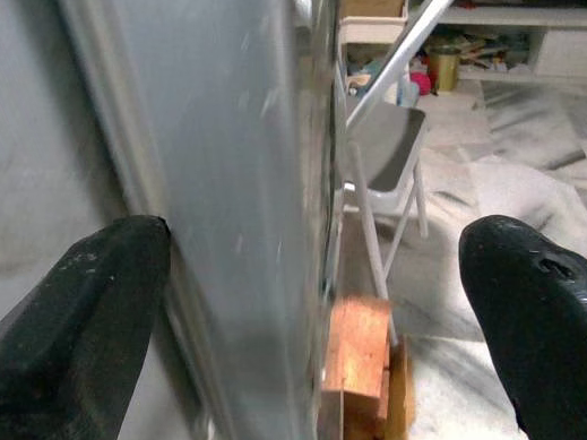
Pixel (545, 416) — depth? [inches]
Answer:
3
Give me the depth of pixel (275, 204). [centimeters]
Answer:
9
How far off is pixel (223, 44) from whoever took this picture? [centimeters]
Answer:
7
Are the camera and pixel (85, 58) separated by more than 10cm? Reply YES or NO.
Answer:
NO
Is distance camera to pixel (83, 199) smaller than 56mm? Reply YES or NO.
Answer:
NO
